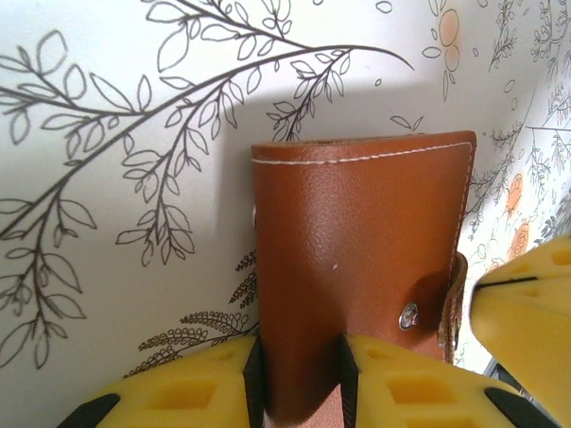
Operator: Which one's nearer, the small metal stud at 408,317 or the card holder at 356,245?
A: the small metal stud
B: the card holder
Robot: B
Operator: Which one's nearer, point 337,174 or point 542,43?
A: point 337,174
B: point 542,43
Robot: A
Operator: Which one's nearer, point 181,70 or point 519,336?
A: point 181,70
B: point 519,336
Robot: A
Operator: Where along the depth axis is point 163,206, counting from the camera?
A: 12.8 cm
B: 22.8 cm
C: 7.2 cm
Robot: C
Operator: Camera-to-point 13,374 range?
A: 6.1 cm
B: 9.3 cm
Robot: A
